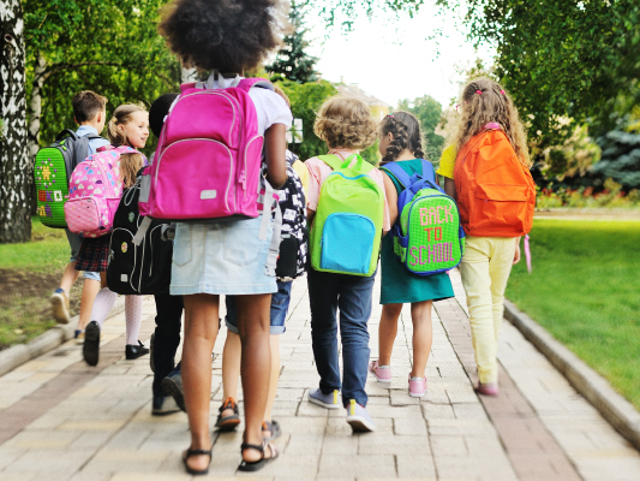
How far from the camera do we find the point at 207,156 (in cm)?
294

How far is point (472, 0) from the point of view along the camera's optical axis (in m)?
17.0

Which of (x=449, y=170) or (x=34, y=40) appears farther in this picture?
(x=34, y=40)

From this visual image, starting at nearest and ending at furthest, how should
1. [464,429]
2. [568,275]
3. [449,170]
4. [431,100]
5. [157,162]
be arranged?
[157,162]
[464,429]
[449,170]
[568,275]
[431,100]

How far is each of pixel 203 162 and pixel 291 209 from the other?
596 mm

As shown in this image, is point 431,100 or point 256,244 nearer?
point 256,244

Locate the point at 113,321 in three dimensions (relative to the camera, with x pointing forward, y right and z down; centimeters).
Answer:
(691, -189, 74)

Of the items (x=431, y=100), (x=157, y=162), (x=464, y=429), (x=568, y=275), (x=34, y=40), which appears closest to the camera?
(x=157, y=162)

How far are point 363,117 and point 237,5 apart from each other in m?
1.08

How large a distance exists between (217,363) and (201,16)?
9.20 ft

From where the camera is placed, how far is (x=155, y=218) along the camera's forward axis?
9.87 ft

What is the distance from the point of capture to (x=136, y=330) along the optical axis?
17.6 ft

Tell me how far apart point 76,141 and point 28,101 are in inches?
652

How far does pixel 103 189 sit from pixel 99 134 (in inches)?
32.0

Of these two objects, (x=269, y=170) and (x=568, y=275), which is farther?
(x=568, y=275)

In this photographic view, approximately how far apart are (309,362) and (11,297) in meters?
3.70

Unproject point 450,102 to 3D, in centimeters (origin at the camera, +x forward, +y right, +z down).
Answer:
(2401, 407, -428)

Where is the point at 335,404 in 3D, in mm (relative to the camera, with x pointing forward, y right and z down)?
(4293, 87, 919)

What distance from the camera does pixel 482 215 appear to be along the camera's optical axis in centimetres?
442

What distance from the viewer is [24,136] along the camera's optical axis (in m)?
13.3

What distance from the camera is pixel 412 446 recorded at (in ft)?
12.0

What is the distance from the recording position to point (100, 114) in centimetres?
549

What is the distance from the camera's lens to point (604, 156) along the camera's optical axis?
32149mm
